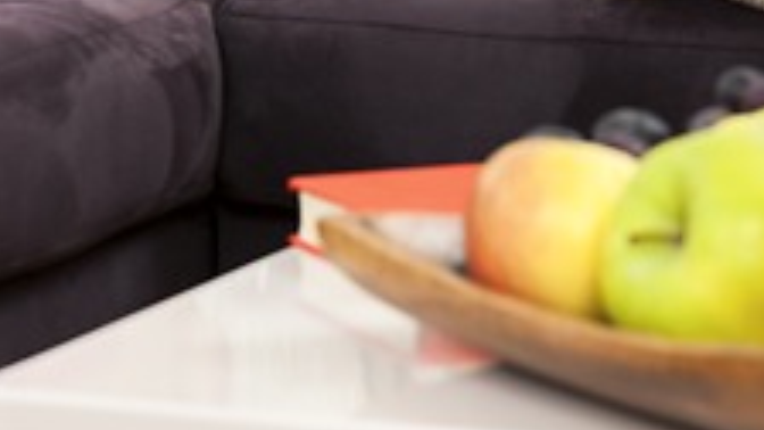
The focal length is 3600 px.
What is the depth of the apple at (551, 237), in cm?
106.1
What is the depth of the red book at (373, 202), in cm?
123.8
